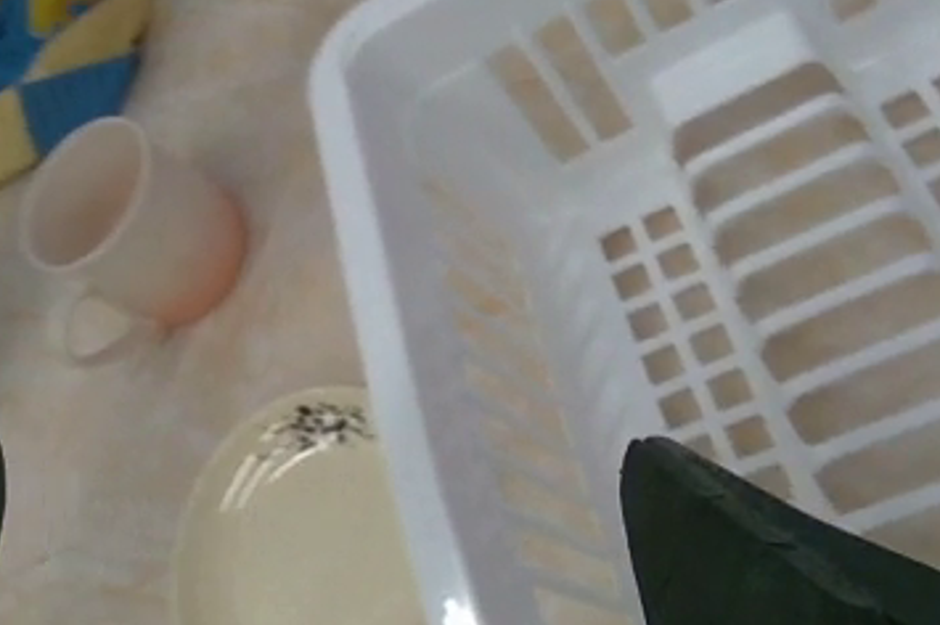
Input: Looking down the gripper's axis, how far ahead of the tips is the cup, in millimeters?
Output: 262 mm
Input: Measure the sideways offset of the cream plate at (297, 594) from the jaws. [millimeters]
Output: left by 15 mm
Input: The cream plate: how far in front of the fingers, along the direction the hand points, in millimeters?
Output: 119 mm
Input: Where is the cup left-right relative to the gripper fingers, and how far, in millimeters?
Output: left by 100 mm
